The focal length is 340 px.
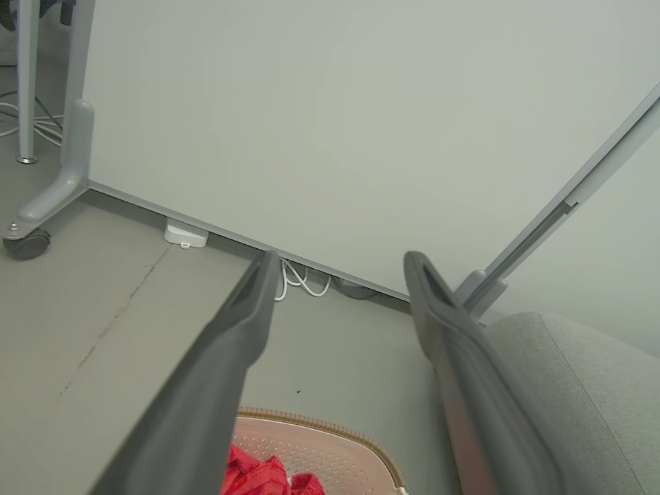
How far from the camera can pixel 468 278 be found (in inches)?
34.30

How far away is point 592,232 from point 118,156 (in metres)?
1.084

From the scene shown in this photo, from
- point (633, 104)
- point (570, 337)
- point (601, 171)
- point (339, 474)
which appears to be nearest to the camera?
point (339, 474)

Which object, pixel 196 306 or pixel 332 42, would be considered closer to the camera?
pixel 332 42

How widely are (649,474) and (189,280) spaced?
802mm

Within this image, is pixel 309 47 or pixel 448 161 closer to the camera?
pixel 309 47

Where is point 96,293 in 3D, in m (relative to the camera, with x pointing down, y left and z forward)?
(0.082, 0.418, 0.624)

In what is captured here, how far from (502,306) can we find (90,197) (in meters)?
1.094

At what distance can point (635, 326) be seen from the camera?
964 millimetres

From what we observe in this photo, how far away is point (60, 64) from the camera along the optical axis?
1143mm

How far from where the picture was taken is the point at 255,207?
75.1 centimetres

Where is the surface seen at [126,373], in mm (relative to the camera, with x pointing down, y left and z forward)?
(199, 318, 547)

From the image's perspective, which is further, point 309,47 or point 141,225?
point 141,225

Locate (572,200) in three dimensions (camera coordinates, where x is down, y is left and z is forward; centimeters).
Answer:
(-10.9, -56.2, 73.0)

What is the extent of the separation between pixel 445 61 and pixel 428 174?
0.218m

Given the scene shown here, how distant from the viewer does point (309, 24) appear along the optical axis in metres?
0.543

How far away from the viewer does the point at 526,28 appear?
0.533 metres

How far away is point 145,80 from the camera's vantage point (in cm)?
59.9

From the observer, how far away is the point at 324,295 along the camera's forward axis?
0.883m

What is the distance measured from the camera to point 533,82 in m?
0.584

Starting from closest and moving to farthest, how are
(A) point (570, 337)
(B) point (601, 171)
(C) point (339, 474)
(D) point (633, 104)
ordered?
(C) point (339, 474) → (A) point (570, 337) → (D) point (633, 104) → (B) point (601, 171)

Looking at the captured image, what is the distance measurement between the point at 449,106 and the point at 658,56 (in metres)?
0.399

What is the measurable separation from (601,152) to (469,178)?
0.288 metres
